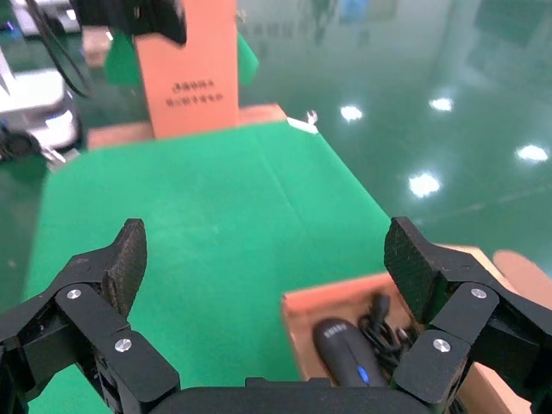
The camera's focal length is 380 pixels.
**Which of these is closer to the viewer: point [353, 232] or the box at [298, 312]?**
the box at [298, 312]

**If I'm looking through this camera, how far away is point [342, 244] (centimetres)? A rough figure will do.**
62 cm

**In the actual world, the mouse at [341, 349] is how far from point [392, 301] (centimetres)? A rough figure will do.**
12 cm

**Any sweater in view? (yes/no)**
no

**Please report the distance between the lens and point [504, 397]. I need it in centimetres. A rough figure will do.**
39 cm

